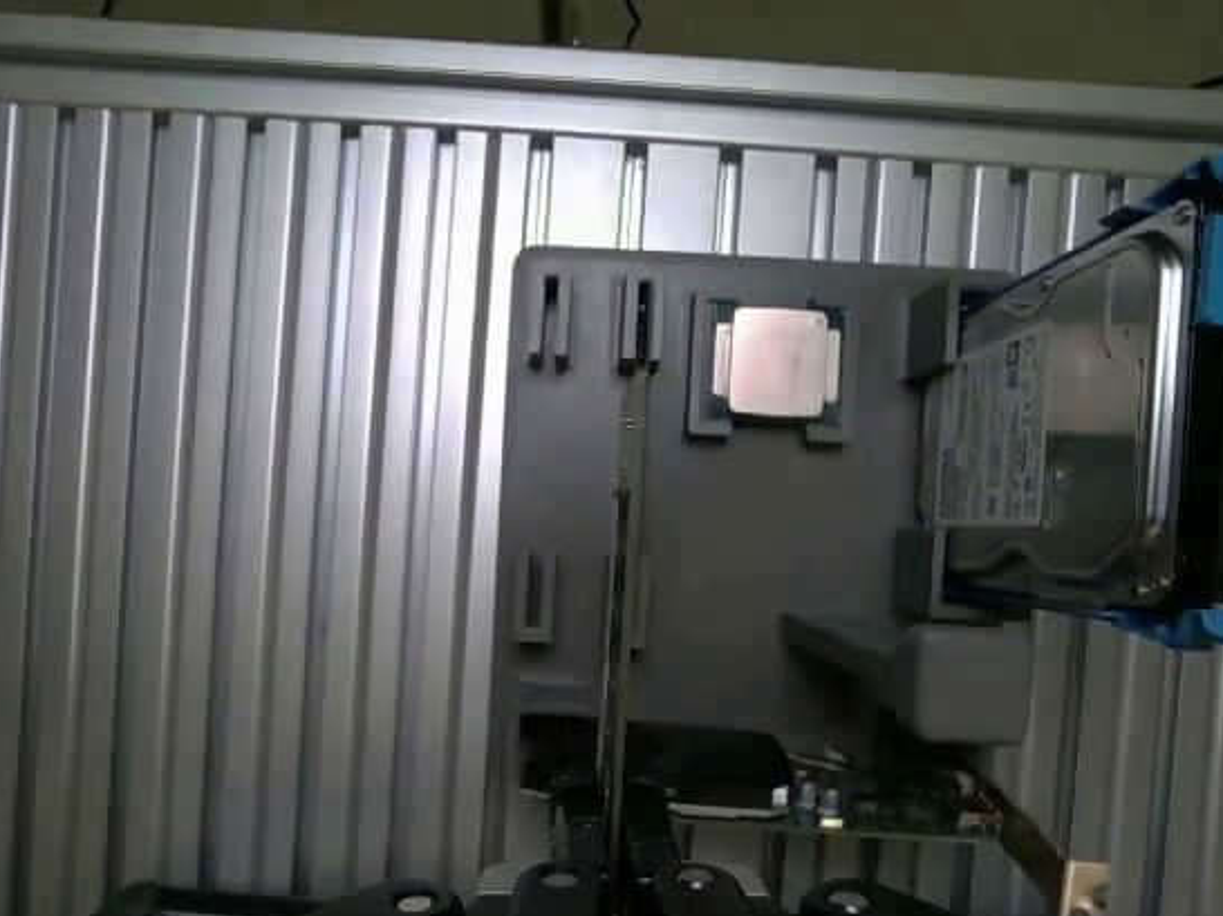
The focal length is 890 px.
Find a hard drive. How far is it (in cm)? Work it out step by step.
Location: (1091, 408)
Endpoints: (1090, 245), (1090, 610)
Size in the image = 610 - 245 = 365 px
Actual size ≈ 10.2 cm
Depth = focal length * actual size / size in the image = 890 * 10.2 / 365 = 24.9 cm
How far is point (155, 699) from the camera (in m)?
0.366
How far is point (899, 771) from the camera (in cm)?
31.6
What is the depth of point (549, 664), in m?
0.357
